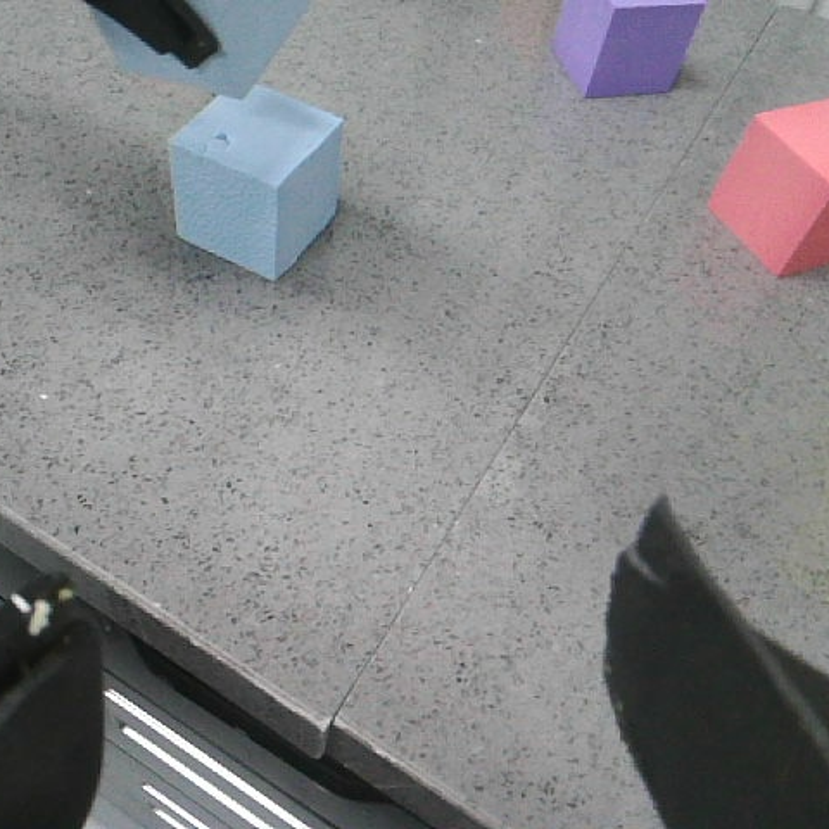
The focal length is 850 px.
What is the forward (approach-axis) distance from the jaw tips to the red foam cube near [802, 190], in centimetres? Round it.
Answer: 34
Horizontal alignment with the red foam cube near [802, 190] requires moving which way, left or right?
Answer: right
